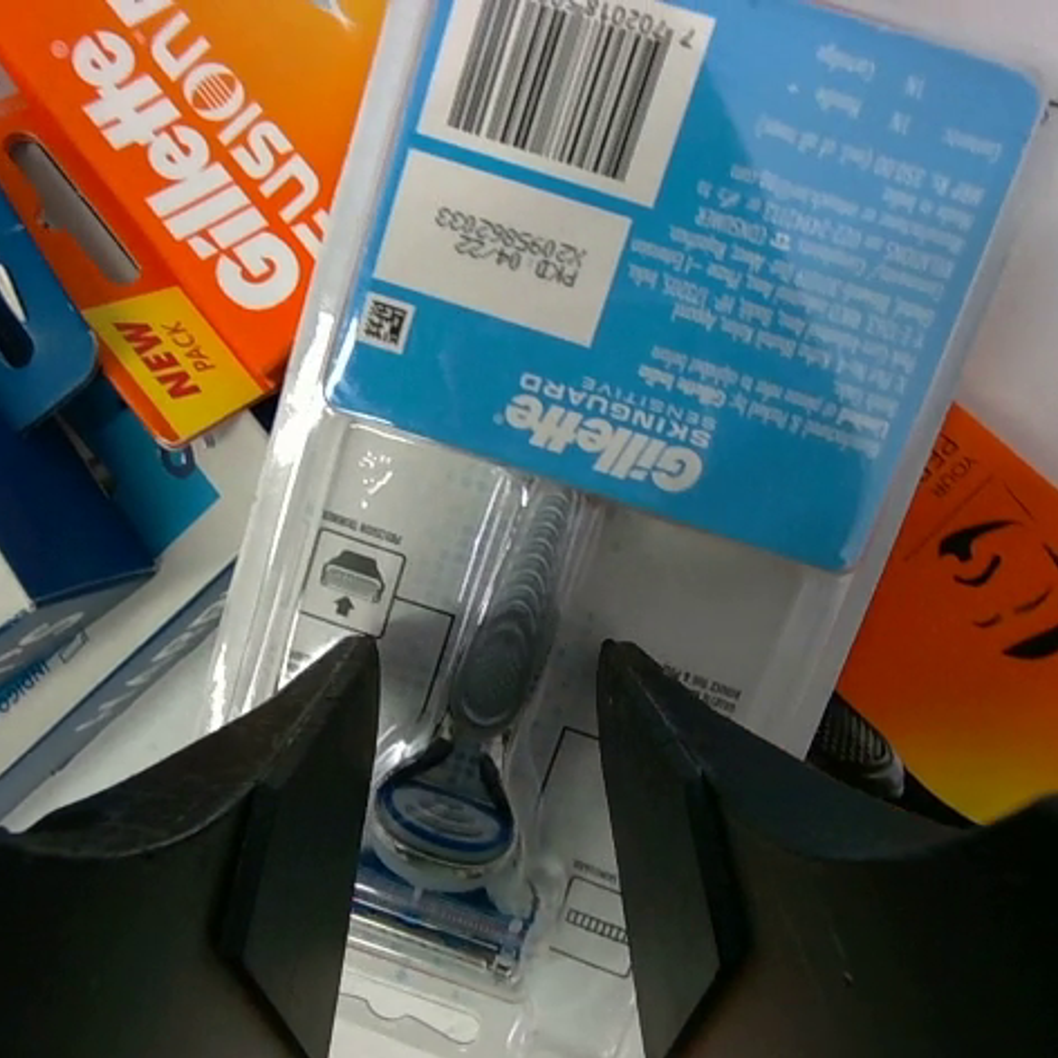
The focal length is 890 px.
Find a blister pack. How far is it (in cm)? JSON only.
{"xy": [660, 263], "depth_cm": 11.7}
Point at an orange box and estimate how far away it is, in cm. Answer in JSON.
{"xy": [1023, 662], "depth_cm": 14.1}
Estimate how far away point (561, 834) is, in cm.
15.9
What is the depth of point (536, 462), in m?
0.124
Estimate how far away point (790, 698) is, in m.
0.145
